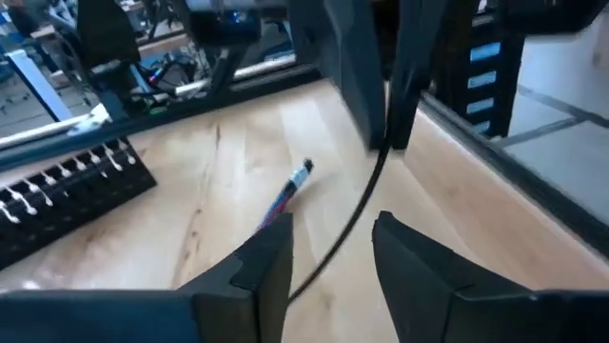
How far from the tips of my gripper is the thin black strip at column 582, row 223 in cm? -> 15.4
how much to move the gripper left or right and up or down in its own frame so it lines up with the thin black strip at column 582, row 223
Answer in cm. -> right: 14.2, down: 2.8
